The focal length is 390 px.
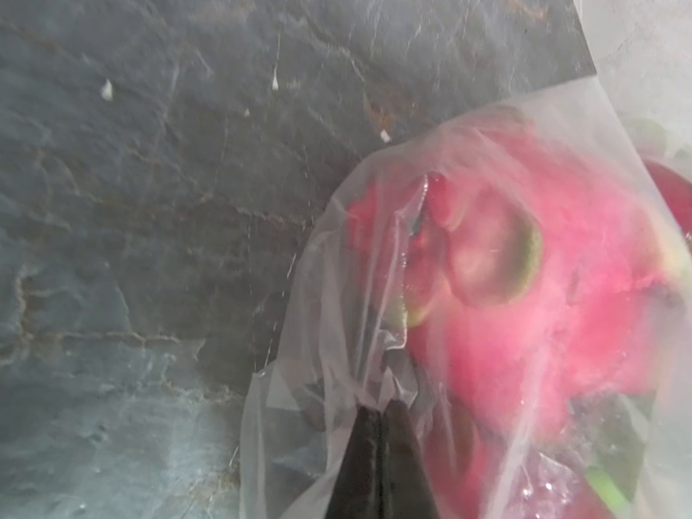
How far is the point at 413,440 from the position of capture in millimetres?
83

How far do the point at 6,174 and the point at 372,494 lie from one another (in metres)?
0.108

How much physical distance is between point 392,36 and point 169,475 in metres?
0.184

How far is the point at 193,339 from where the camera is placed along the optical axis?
13.2cm

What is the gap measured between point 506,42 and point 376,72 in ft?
0.442

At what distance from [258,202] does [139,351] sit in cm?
5.5

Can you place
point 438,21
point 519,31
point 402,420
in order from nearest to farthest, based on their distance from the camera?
1. point 402,420
2. point 438,21
3. point 519,31

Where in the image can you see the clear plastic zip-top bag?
[339, 359]

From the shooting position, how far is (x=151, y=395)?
0.126m

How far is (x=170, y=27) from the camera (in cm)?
12.0

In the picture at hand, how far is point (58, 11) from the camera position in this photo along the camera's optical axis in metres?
0.104

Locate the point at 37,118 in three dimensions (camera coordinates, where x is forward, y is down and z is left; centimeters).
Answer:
(10.4, -3.4, 7.8)

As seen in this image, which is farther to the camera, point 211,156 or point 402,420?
point 211,156

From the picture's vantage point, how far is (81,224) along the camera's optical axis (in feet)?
0.366

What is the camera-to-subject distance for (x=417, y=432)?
5.39 inches

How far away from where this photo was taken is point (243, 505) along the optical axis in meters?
0.147

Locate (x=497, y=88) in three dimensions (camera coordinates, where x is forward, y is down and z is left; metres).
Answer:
(0.242, -0.107, -0.101)

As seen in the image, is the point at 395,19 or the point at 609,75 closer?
the point at 395,19
